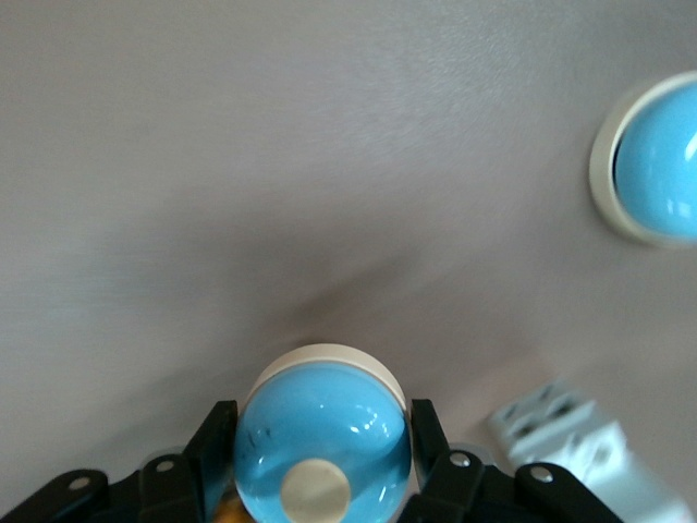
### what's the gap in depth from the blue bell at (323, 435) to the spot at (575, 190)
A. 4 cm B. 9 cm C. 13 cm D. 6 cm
D

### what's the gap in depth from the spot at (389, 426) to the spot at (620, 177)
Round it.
3 cm

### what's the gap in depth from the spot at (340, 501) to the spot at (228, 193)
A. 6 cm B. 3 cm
A

